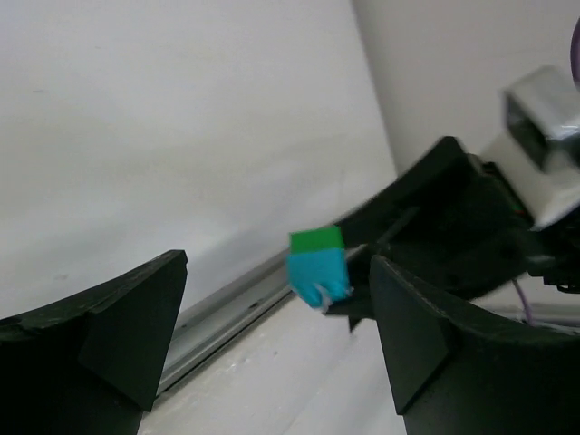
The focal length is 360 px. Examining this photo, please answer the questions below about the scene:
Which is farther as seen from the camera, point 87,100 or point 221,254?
point 221,254

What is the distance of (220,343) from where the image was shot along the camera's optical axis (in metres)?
0.420

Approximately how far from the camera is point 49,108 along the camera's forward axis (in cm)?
30.5

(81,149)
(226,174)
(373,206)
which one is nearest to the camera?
(373,206)

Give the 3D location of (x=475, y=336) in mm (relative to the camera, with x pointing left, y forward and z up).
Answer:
(-34, 64, -21)

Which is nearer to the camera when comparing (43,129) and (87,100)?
(43,129)

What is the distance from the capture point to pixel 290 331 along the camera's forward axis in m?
0.493

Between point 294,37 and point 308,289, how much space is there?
512 mm

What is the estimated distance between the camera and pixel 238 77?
1.579ft

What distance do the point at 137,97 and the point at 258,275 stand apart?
25.7 cm

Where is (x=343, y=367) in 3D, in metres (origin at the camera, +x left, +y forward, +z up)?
(-0.090, 0.590, -0.244)

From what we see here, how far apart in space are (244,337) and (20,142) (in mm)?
303

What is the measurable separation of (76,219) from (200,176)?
5.66 inches

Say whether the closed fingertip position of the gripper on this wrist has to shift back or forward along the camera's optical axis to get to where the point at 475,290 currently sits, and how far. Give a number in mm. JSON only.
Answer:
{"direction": "forward", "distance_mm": 53}

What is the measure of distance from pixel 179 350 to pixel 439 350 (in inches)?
13.97

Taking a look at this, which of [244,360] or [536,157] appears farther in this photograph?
[244,360]

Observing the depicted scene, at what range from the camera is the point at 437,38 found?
28.72 inches

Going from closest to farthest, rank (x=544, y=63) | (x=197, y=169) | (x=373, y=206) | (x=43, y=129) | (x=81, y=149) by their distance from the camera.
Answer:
(x=373, y=206) < (x=43, y=129) < (x=81, y=149) < (x=197, y=169) < (x=544, y=63)

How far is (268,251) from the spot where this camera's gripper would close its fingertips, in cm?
34.1

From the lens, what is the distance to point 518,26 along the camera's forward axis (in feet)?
2.115

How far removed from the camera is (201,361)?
39.9 centimetres

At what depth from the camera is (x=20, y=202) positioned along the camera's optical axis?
28.2 centimetres

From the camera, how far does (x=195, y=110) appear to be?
0.422 meters

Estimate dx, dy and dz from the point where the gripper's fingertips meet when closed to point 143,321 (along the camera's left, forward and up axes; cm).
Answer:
(3.9, -4.1, -1.4)

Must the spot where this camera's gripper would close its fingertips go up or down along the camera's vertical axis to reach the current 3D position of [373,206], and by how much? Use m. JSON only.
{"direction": "up", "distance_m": 0.027}

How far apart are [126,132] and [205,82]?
0.428 ft

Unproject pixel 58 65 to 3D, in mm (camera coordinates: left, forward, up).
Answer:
(207, 314, 139)
